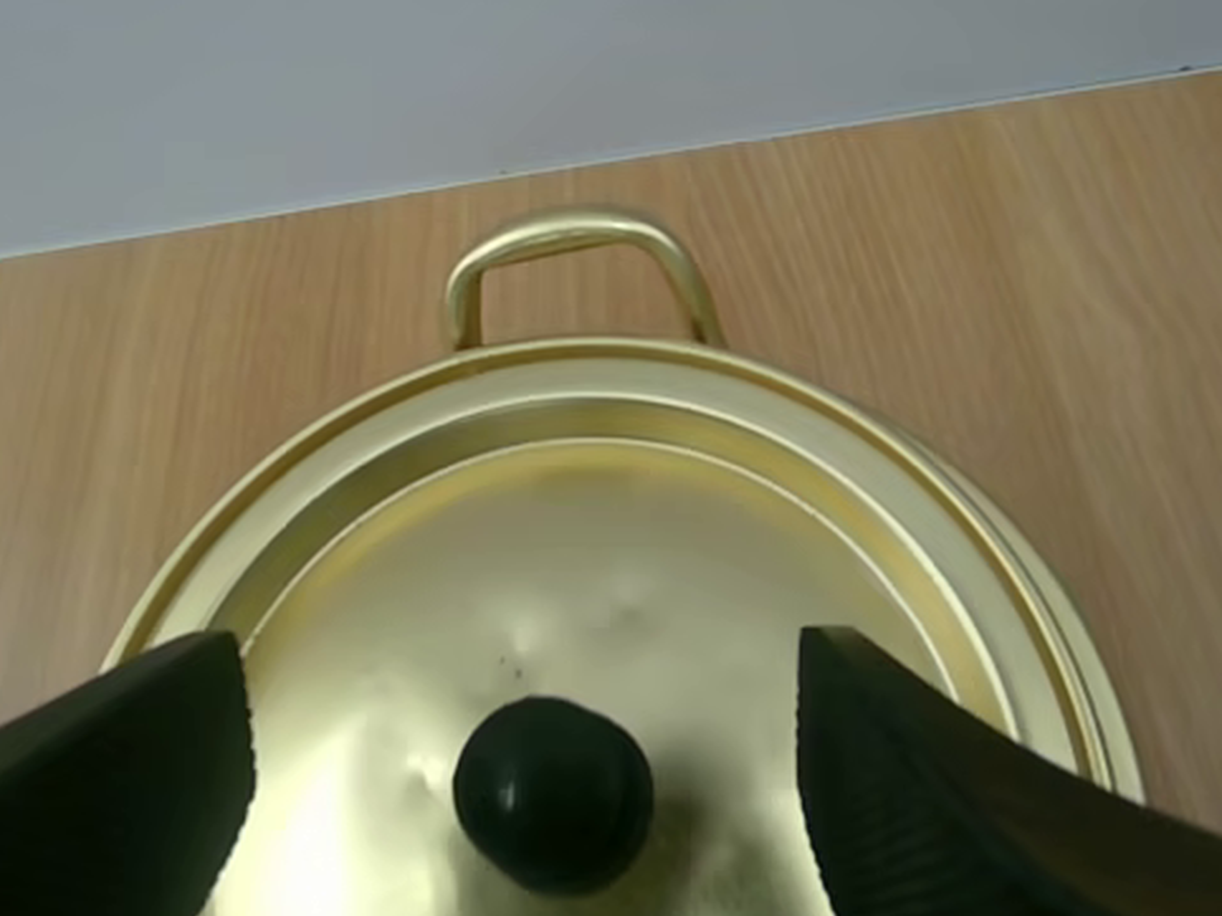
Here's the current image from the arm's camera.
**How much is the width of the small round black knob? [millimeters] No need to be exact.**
30 millimetres

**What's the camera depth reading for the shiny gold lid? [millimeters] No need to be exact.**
176 millimetres

